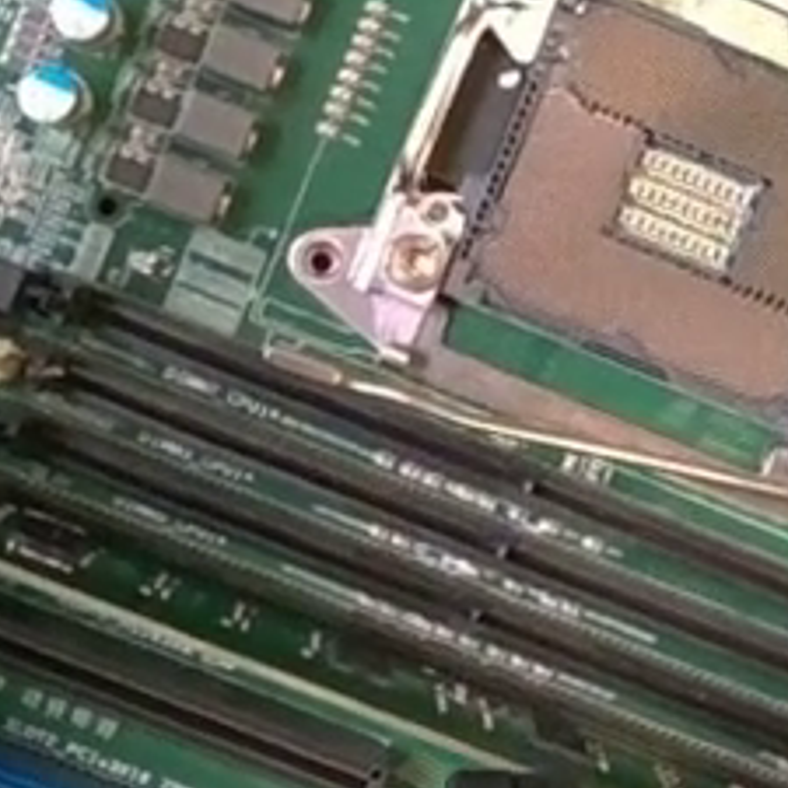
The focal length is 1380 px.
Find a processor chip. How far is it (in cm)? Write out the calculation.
Position in the image: (688, 197)
Edge pixels: (627, 358), (750, 57)
Span in pixels = √((750 - 627)² + (358 - 57)²) = 325 px
Real span ≈ 4.9 cm
Distance = focal length × real span / span in pixels = 1380 × 4.9 / 325 = 20.8 cm
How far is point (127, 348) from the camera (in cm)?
20.3
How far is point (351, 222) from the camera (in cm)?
20.7
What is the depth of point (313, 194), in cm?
20.7
